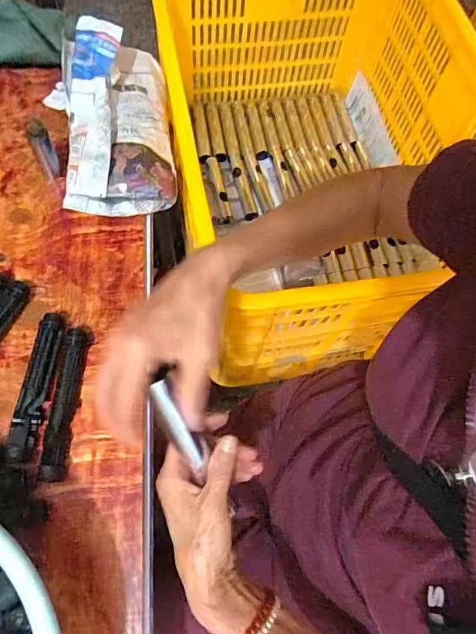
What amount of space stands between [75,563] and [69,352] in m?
0.191

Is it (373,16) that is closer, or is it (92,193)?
(92,193)

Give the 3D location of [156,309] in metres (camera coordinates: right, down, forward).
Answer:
(-0.055, -0.005, 0.296)

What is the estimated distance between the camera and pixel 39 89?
0.609 meters

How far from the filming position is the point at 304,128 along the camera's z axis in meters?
1.006

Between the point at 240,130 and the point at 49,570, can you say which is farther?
the point at 240,130

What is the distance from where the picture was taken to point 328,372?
0.533 m

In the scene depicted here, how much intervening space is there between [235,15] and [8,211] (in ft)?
1.751

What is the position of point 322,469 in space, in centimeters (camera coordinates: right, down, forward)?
(7.6, 13.6, 39.9)

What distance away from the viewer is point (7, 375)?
444 millimetres

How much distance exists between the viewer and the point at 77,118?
51.0cm

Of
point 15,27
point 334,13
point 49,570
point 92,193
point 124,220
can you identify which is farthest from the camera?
point 15,27

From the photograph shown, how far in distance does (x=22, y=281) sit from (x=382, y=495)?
414 millimetres

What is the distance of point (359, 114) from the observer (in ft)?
3.025

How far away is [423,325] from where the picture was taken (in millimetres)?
292

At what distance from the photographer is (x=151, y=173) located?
0.509m

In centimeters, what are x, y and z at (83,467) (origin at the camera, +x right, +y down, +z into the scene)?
(-14.5, 14.1, 41.5)

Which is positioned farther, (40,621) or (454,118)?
(454,118)

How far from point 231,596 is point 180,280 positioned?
236mm

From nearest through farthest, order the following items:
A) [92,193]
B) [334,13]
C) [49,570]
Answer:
[49,570] < [92,193] < [334,13]

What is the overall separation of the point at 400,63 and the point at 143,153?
1.720ft

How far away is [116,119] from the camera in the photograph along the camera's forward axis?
544mm

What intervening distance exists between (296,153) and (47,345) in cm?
81.3
